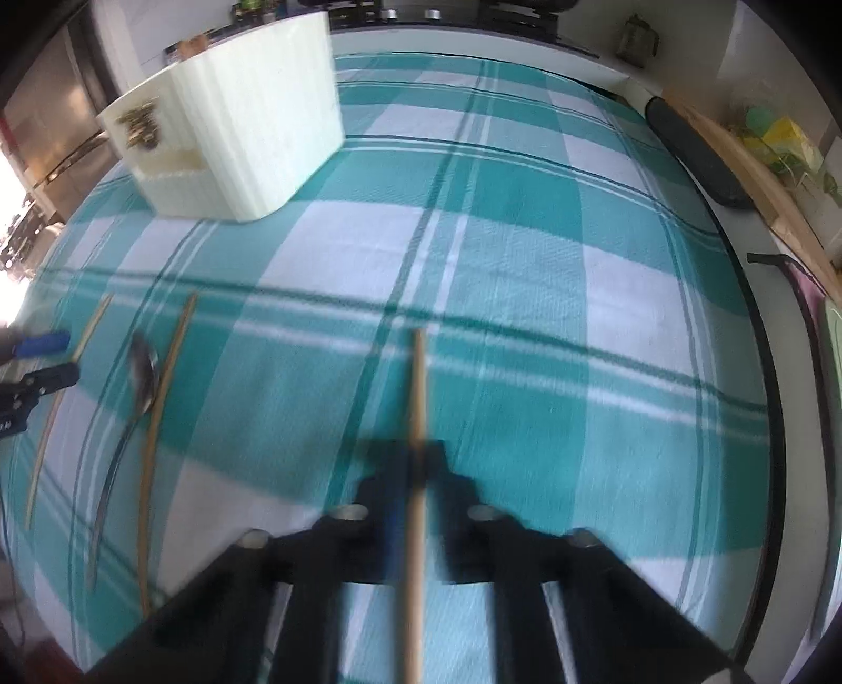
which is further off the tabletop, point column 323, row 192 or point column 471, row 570 Point column 471, row 570.
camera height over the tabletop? 13.2 centimetres.
